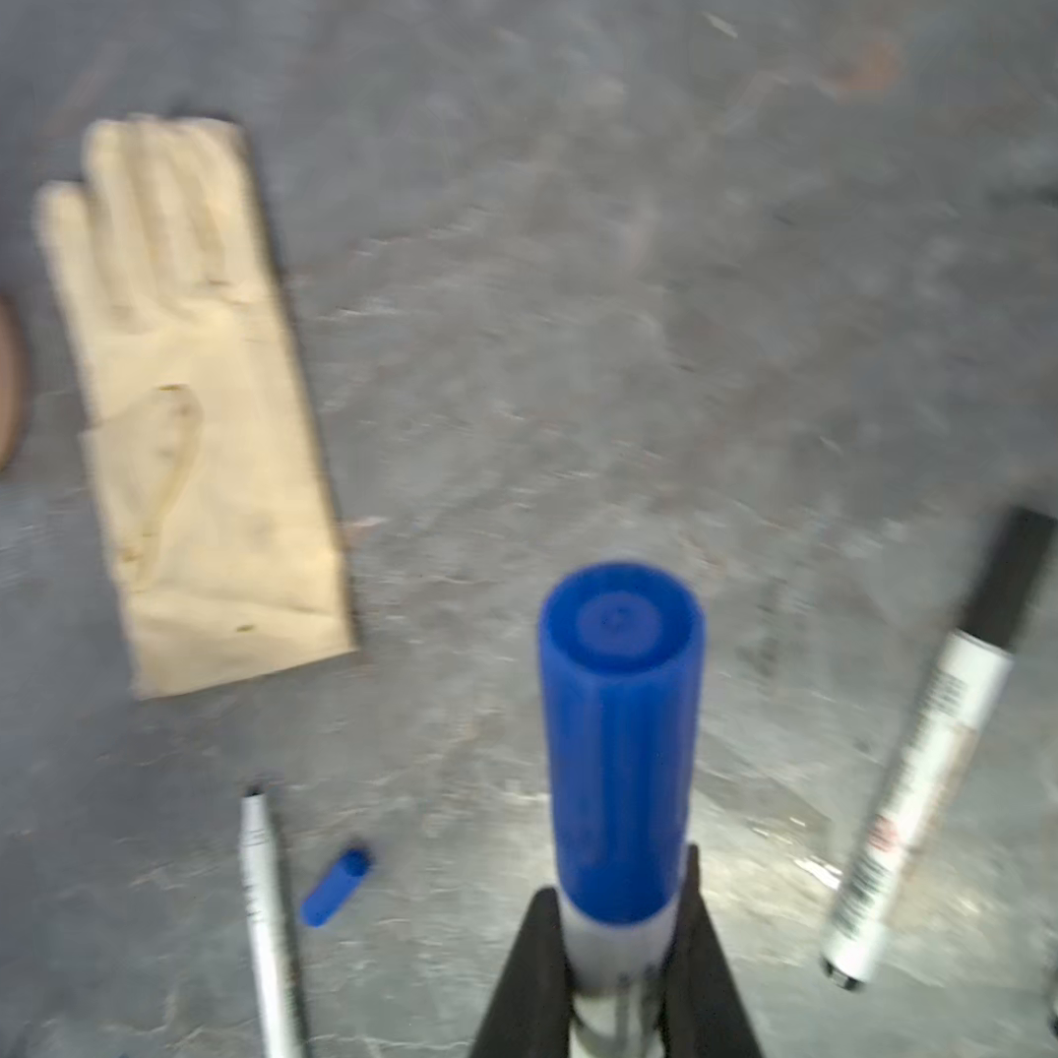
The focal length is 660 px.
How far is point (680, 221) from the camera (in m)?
0.212
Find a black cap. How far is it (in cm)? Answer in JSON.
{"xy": [996, 608], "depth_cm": 17.3}
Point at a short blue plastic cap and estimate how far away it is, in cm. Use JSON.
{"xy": [346, 871], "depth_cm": 27.0}
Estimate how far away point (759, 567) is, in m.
0.208
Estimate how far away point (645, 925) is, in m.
0.064
